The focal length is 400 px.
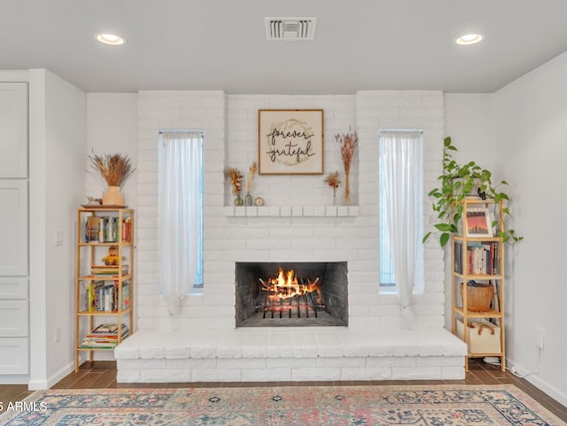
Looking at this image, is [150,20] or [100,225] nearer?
[150,20]

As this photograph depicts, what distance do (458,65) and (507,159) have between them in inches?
38.9

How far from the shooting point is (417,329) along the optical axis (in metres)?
3.46

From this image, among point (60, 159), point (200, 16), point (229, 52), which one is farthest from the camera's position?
point (60, 159)

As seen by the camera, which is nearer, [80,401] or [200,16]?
[200,16]

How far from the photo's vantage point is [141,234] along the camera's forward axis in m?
3.57

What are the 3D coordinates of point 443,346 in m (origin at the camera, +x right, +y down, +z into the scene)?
(1.27, 1.05, 3.09)

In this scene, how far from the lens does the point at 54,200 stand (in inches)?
126

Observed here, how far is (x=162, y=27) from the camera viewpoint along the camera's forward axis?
2366 millimetres

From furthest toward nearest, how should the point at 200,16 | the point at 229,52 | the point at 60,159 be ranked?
the point at 60,159 → the point at 229,52 → the point at 200,16

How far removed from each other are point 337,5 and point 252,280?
2519mm

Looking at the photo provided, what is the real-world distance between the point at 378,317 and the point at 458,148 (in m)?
1.72

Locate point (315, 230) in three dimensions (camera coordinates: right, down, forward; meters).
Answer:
(0.29, 0.16, 3.53)

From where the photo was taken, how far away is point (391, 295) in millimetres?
3489

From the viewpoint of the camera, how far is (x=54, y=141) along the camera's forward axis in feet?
10.5

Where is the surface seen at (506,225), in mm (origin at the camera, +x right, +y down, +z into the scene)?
(1917, 111, 3346)

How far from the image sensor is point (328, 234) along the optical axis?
353cm

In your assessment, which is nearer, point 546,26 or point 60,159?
point 546,26

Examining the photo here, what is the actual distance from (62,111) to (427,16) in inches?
113

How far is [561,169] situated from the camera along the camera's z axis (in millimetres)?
2716

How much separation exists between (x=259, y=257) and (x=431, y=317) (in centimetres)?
162

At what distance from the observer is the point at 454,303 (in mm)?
3480

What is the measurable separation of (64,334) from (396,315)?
281cm
